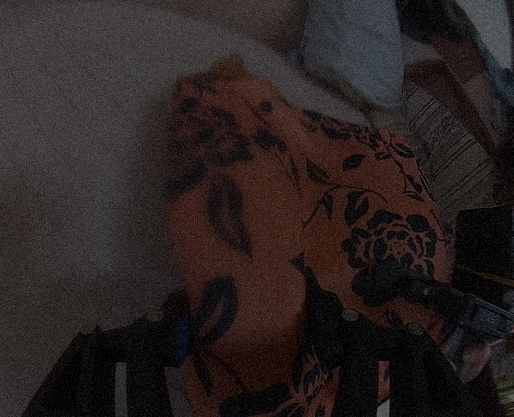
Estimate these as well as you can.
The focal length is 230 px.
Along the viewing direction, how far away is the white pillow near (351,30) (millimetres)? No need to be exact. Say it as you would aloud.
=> Three hundred three millimetres
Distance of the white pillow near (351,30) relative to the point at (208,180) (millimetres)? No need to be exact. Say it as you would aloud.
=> Four hundred twenty-three millimetres
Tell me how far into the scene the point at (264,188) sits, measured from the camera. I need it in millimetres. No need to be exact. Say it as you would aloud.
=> One hundred six millimetres
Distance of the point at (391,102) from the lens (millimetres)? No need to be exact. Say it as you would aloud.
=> Four hundred eighty-five millimetres
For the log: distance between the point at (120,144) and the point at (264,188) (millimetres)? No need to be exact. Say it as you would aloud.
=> One hundred fifteen millimetres
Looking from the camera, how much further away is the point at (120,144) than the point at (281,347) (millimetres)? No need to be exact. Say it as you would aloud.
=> Sixty-two millimetres
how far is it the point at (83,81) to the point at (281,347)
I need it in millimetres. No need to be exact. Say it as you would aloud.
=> Two hundred thirty-five millimetres
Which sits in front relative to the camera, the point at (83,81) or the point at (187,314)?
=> The point at (187,314)
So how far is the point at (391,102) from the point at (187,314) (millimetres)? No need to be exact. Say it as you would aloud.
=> Six hundred forty-four millimetres
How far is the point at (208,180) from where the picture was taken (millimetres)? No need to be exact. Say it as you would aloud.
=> One hundred millimetres
